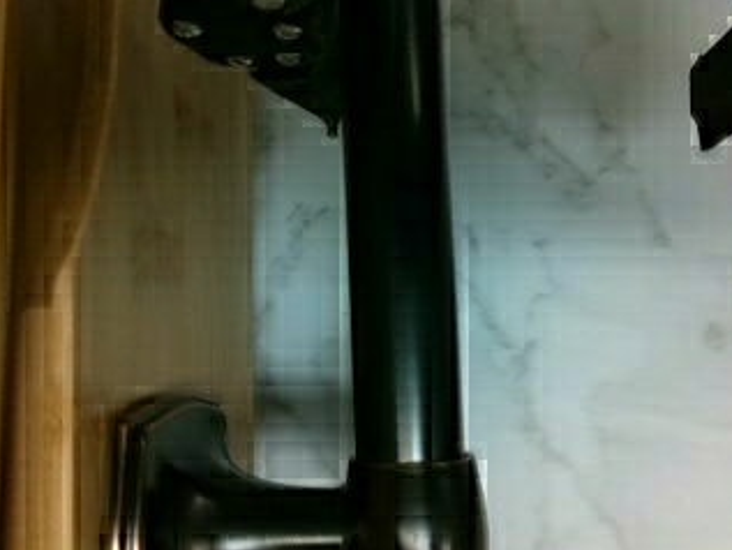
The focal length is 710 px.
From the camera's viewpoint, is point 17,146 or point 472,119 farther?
point 472,119

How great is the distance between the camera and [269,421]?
227 millimetres

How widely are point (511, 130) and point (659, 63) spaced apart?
49mm

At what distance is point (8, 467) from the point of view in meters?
0.10

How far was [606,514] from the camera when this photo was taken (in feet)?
0.69

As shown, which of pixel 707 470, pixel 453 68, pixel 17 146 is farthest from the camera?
pixel 453 68

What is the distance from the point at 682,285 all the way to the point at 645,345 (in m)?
0.02

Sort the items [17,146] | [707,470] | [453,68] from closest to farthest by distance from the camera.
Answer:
[17,146] < [707,470] < [453,68]

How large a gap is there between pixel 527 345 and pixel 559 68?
8.8 centimetres

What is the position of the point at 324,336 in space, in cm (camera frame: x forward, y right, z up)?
(22.7, -1.3, -1.9)

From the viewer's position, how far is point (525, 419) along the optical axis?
21.7 cm

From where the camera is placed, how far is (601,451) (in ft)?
0.70

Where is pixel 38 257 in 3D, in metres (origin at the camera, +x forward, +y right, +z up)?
(0.110, -0.050, 0.003)

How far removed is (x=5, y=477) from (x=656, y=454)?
0.577ft

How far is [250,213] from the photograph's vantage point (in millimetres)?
226

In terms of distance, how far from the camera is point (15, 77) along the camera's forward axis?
0.11m

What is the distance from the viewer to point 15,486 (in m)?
0.11

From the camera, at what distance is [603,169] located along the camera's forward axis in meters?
0.22

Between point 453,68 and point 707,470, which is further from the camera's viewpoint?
point 453,68

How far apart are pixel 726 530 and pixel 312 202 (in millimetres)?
158

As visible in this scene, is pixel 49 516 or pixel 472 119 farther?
pixel 472 119

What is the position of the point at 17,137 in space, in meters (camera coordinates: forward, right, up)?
(0.106, -0.051, 0.020)

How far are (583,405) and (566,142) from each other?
81 mm
